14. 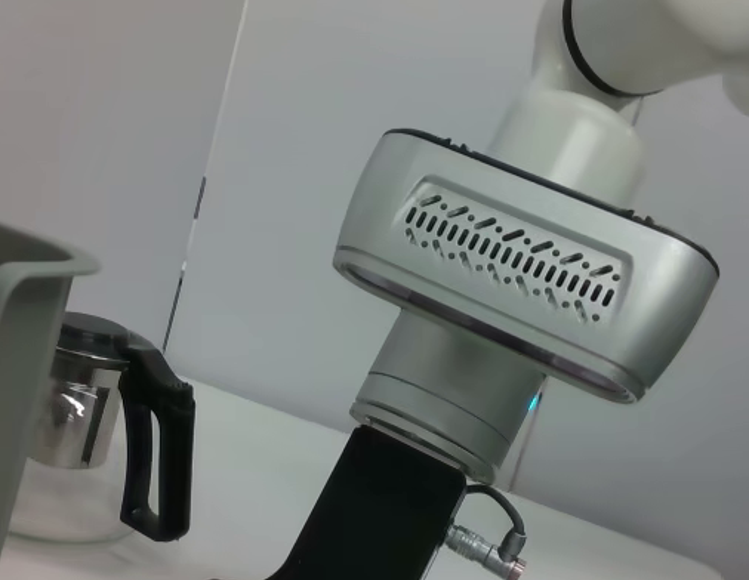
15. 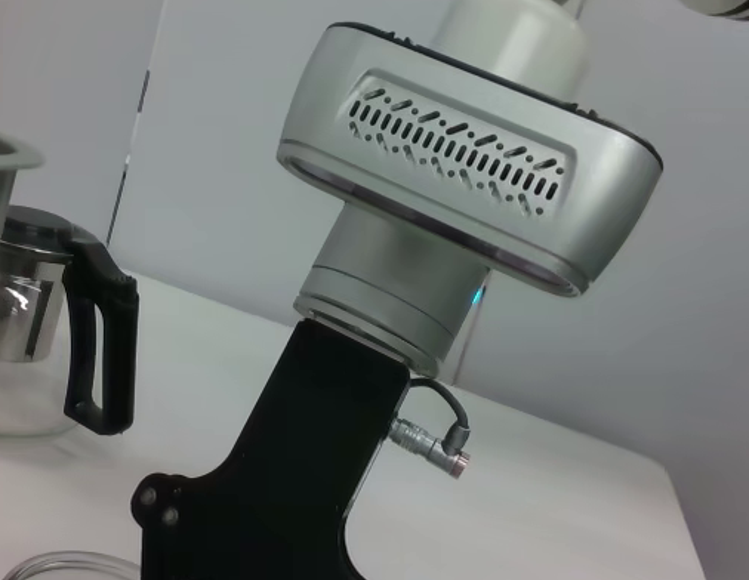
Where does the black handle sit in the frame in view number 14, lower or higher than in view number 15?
Lower.
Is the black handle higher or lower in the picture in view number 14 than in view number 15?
Lower.
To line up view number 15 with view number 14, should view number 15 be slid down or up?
Down.
